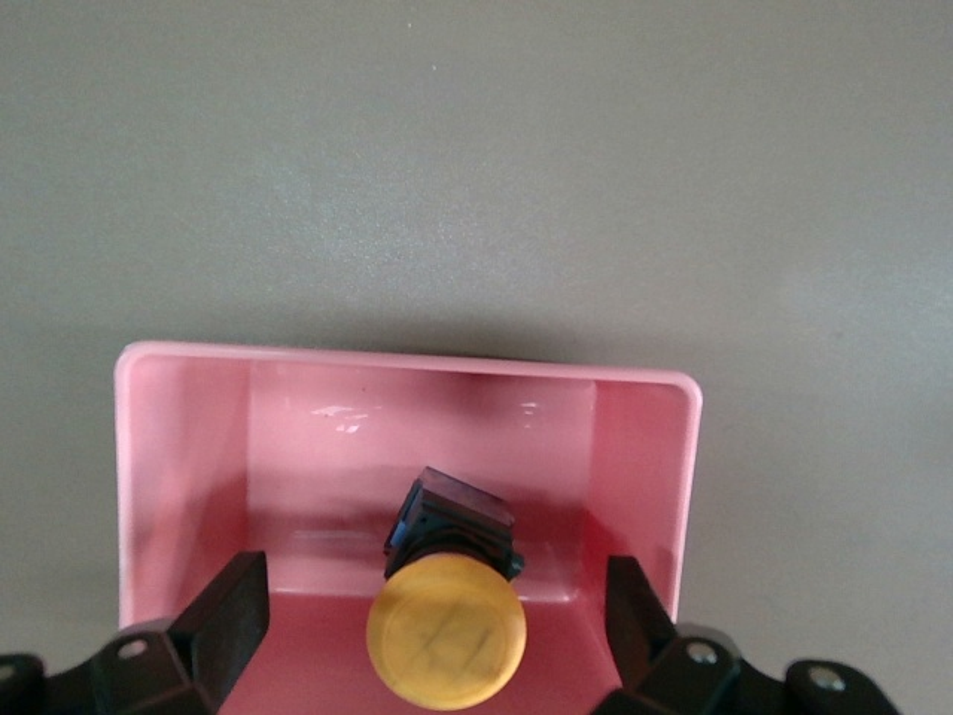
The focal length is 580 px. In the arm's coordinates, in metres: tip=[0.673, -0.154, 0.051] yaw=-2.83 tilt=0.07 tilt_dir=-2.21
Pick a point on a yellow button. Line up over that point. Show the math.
Yellow button: at (448, 618)
Where the gripper would land: (442, 569)
Gap right in the image ≈ 0.001 m
Gap up in the image ≈ 0.000 m
Image right, in the arm's axes = (cos(yaw), sin(yaw)) = (cos(-2.83), sin(-2.83)) = (-0.952, -0.307)
Image up, in the arm's axes = (-sin(yaw), cos(yaw)) = (0.307, -0.952)
Move = gap right × image right + gap up × image up = 0.001 × (-0.952, -0.307) + 0.000 × (0.307, -0.952) = (-0.001, 0.000) m
Goal = tip + move = (0.673, -0.154) + (-0.001, 0.000) = (0.672, -0.154) m
Distance to move = √((-0.001)² + 0.000²) = 0.001 m
Already lined up (within 0.02 m)? 0.001 < 0.02, so yes
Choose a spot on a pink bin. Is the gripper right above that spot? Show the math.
Pink bin: at (286, 453)
Where the gripper would land: (442, 569)
Gap right in the image ≈ -0.058 m
Gap up in the image ≈ 0.022 m
Image right, in the arm's axes = (cos(yaw), sin(yaw)) = (cos(-2.83), sin(-2.83)) = (-0.952, -0.307)
Image up, in the arm's axes = (-sin(yaw), cos(yaw)) = (0.307, -0.952)
Move = gap right × image right + gap up × image up = -0.058 × (-0.952, -0.307) + 0.022 × (0.307, -0.952) = (0.062, -0.003) m
Goal = tip + move = (0.673, -0.154) + (0.062, -0.003) = (0.735, -0.157) m
Distance to move = √(0.062² + (-0.003)²) = 0.062 m
Lined up (within 0.02 m)? 0.062 ≥ 0.02, so no
